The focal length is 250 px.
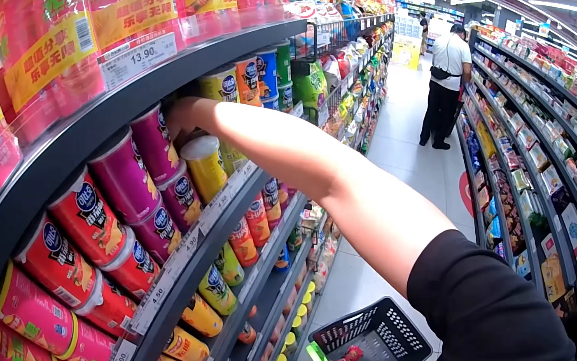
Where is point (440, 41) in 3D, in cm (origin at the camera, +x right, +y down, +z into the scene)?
(157.4, -160.4, 210.1)

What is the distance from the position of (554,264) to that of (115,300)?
1723 mm

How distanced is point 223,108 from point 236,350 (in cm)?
76.3

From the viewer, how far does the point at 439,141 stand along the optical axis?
2.797m

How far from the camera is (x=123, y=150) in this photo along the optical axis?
251mm

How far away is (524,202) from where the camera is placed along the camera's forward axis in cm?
114.4

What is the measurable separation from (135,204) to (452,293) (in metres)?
0.355

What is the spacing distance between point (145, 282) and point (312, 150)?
282mm

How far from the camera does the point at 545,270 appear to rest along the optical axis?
77.1cm

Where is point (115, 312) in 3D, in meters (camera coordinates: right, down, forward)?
(-0.232, 0.157, 0.237)

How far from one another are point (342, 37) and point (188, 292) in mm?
1018

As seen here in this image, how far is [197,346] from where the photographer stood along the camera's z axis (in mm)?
424

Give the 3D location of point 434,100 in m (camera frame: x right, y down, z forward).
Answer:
(1.606, -0.957, 2.424)

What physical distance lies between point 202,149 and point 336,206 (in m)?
0.268

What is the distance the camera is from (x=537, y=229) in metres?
1.026

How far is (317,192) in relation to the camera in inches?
10.99

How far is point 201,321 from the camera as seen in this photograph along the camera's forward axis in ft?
1.495

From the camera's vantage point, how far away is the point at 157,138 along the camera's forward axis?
320 millimetres
